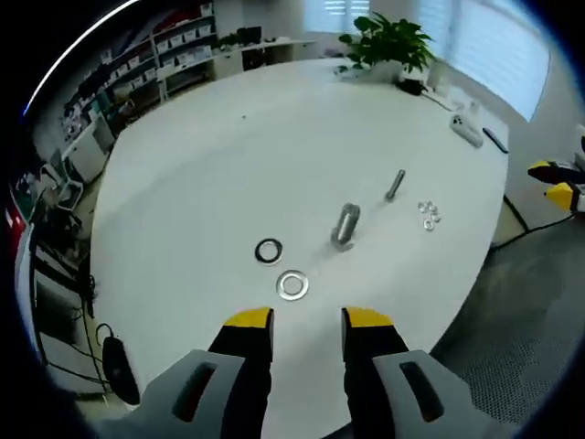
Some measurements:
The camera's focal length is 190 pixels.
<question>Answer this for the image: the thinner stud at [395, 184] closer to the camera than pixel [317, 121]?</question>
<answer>yep</answer>
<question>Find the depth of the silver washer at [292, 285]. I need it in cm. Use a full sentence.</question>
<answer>From the lens, the silver washer at [292, 285] is about 21.7 centimeters away.</answer>
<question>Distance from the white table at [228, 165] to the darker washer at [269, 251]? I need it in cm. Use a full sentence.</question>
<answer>The straight-line distance between the darker washer at [269, 251] and the white table at [228, 165] is 19.4 centimeters.</answer>
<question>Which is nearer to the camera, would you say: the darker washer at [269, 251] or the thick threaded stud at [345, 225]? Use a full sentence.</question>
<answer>Between the darker washer at [269, 251] and the thick threaded stud at [345, 225], the one that comes first in depth is the thick threaded stud.</answer>
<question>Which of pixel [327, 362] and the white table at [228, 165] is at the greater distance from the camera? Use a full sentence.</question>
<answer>For pixel [327, 362] versus the white table at [228, 165], the deeper object is the white table at [228, 165].</answer>
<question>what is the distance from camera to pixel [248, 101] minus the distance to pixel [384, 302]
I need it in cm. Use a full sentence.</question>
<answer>With pixel [384, 302] set to zero depth, pixel [248, 101] sits at 29.0 centimeters.</answer>
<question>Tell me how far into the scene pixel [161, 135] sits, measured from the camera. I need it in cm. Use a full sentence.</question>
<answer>Pixel [161, 135] has a depth from the camera of 42.8 centimeters.</answer>
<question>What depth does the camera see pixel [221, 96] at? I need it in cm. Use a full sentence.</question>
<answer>Seen from the camera, pixel [221, 96] lies at a depth of 54.5 centimeters.</answer>
